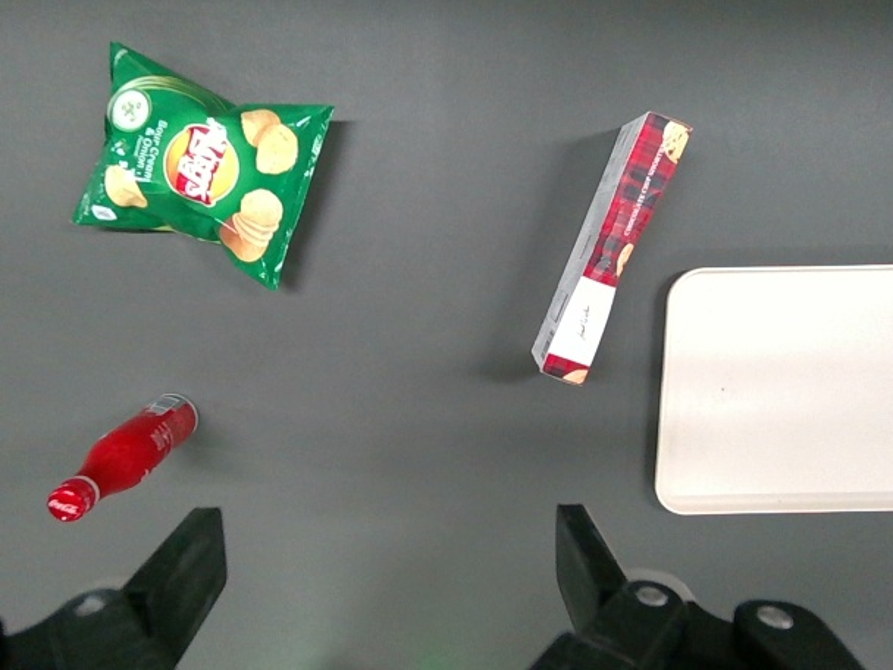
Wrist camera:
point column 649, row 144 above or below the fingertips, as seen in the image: above
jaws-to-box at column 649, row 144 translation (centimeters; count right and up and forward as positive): (19.7, 14.8, 33.0)
